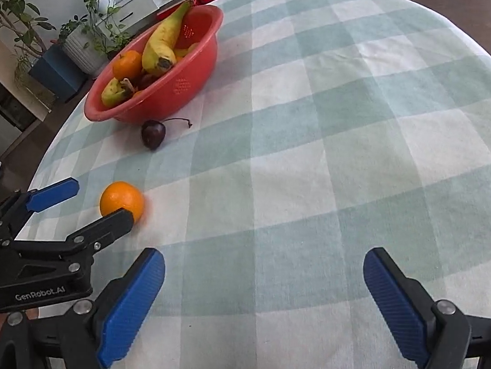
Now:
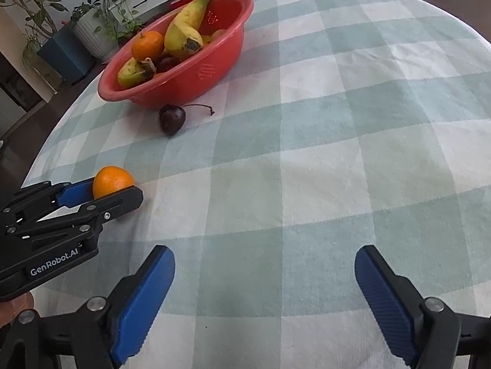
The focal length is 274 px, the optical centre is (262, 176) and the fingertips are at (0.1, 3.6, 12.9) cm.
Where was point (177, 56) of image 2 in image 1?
[154, 74]
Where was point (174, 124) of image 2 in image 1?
[155, 139]
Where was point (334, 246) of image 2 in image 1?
[302, 245]
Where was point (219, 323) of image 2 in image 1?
[201, 322]
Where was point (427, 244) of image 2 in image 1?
[394, 238]
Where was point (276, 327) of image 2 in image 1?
[252, 324]
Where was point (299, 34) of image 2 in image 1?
[270, 40]
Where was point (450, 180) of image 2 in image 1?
[415, 174]
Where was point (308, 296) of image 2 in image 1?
[280, 293]
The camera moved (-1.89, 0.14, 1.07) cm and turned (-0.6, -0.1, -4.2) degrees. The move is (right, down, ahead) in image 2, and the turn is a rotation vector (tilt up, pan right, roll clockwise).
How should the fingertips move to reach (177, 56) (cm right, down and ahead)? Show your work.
Match in image 1: (154, 74)
Lens distortion: too large to triangulate
Depth ~ 21.3 cm
Right of the camera ~ -7.4 cm
Down from the camera ~ -10.4 cm
Offset = (right, down, depth) - fingertips = (-7.4, -10.4, 21.3) - (0.1, 3.6, 12.9) = (-7.5, -14.0, 8.4) cm
Is that point where the fingertips would close? no
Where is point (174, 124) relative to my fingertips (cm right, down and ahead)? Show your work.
Match in image 1: (155, 139)
Lens distortion: too large to triangulate
Depth ~ 22.8 cm
Right of the camera ~ -7.7 cm
Down from the camera ~ -4.5 cm
Offset = (right, down, depth) - fingertips = (-7.7, -4.5, 22.8) - (0.1, 3.6, 12.9) = (-7.8, -8.1, 9.9) cm
Is that point where the fingertips would close? no
